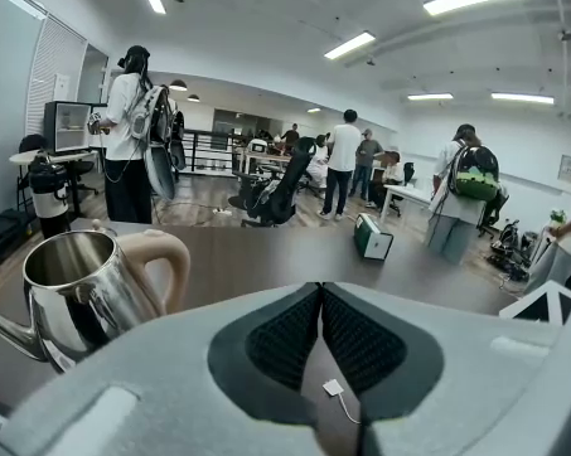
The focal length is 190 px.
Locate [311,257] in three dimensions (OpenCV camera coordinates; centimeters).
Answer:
(7.1, 8.3, 52.7)

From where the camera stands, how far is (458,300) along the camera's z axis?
360mm

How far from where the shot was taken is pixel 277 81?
346.6 cm

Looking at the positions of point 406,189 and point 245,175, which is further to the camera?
point 406,189

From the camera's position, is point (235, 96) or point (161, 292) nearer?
point (161, 292)

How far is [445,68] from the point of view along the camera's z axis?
226.4cm

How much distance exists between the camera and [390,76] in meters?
3.43

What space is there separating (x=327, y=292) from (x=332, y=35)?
15.545 feet

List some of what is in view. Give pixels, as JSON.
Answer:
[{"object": "kettle", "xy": [80, 295]}]

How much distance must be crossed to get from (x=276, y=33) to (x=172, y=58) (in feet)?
7.47

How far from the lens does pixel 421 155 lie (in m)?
4.27

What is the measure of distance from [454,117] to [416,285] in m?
5.87

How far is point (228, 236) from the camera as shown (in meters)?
0.58

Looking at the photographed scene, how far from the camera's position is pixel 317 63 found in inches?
133.33

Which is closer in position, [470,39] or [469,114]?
[470,39]

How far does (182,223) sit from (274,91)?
3391mm

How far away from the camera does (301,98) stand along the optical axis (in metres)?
3.79

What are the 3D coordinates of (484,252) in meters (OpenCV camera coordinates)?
(3.341, 0.608, 2.255)
